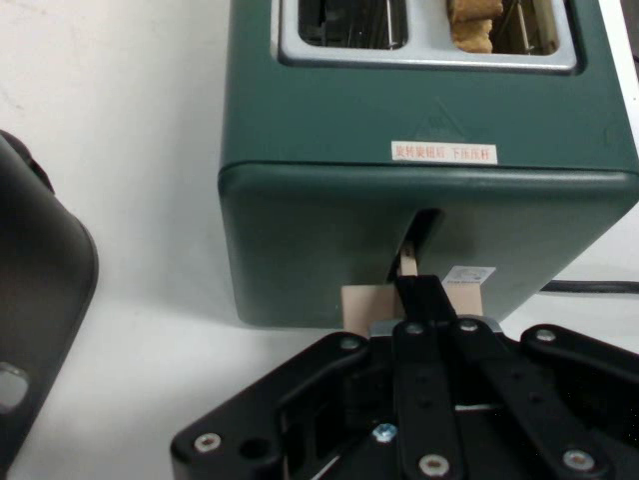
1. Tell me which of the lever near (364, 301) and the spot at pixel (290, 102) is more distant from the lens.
the lever near (364, 301)
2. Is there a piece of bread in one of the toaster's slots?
Yes, there is.
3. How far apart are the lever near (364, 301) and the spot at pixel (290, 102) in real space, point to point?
7.7 centimeters
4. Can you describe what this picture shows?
A black robot gripper is reaching toward the front of a green toaster on a white surface, with a dark object off to the left.
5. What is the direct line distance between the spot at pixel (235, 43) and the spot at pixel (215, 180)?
16.1 centimeters
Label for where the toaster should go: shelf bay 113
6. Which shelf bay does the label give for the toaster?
The label gives shelf bay 113.
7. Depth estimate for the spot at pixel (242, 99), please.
17.5 centimeters
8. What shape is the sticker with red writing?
It is a long, thin rectangle.
